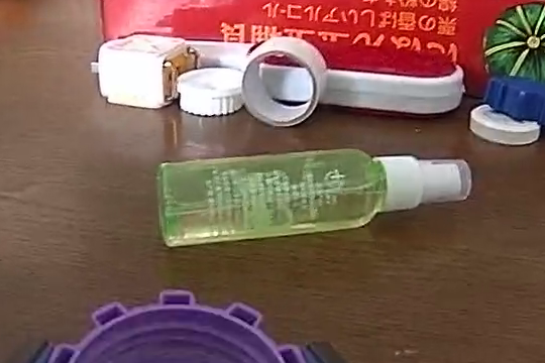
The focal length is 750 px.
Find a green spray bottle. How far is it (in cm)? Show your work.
Location: (294, 198)
Opposite edges: (310, 151), (318, 233)
Size in the image = √((318 - 310)² + (233 - 151)²) = 82 px
Physical size ≈ 3.2 cm
Distance from the camera = focal length × physical size / size in the image = 750 × 3.2 / 82 = 29.3 cm
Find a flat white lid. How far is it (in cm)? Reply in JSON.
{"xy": [506, 125], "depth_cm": 37.4}
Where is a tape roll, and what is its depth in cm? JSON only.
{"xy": [284, 82], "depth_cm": 41.5}
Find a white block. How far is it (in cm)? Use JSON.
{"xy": [142, 72], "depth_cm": 42.5}
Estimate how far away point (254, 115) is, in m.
0.415
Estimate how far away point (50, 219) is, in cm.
31.4
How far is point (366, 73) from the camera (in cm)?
40.3
